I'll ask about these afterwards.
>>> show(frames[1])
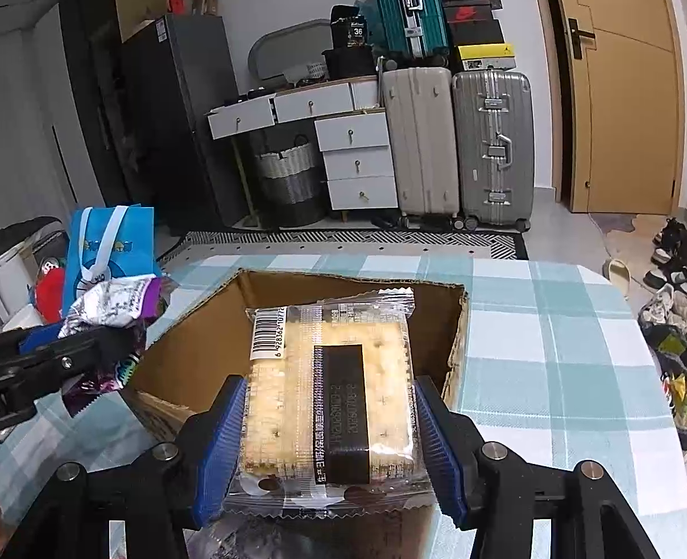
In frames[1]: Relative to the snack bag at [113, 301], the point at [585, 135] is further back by 127 centimeters.
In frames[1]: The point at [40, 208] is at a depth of 243 centimeters.
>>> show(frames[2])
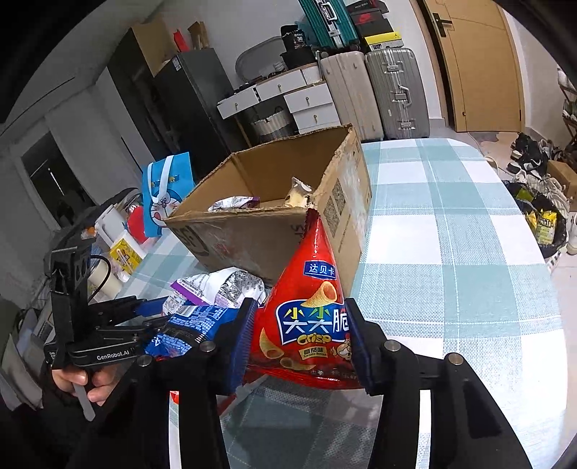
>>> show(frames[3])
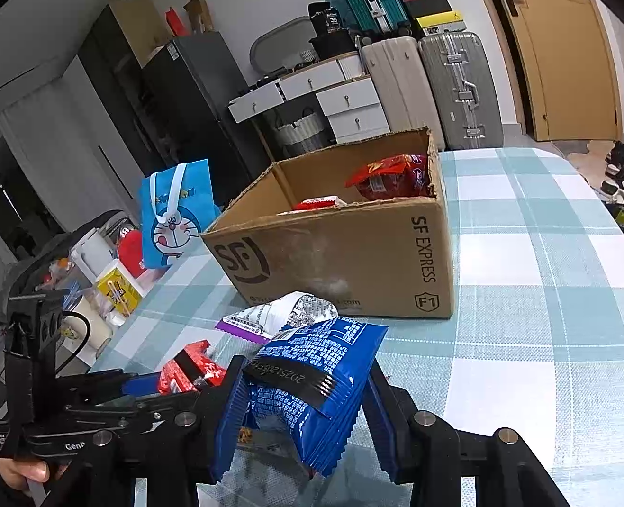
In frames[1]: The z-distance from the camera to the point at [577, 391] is 25 centimeters.
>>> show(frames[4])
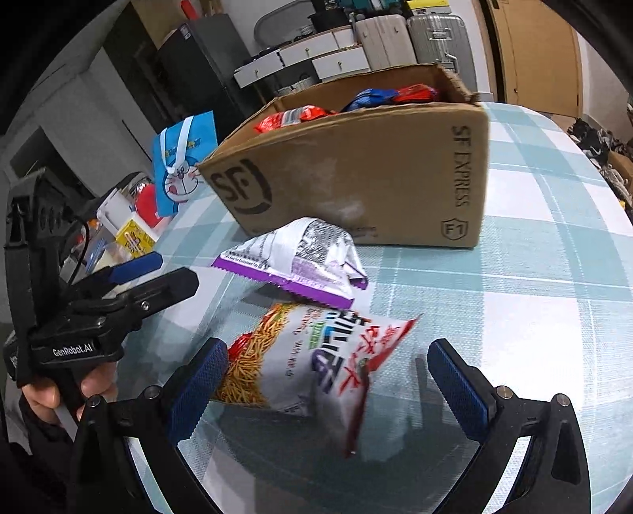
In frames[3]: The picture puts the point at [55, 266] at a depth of 99 centimeters.
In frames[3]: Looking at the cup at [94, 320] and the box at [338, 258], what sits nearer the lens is the box.
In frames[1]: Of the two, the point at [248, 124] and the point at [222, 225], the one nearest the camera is the point at [248, 124].
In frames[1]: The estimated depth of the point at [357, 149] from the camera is 162 centimeters.
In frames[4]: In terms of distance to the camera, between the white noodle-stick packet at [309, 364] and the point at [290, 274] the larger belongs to the point at [290, 274].
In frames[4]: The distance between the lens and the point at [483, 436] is 5 centimeters.
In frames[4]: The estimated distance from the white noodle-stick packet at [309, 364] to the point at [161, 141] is 73 centimeters.
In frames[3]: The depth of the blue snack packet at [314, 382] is 9 centimeters.
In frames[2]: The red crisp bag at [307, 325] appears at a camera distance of 10 centimeters.
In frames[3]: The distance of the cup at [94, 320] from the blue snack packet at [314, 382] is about 74 centimeters.
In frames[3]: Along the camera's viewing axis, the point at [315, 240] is 20 centimeters out.
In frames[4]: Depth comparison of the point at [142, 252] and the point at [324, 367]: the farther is the point at [142, 252].
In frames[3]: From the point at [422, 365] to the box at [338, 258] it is 10 centimeters.
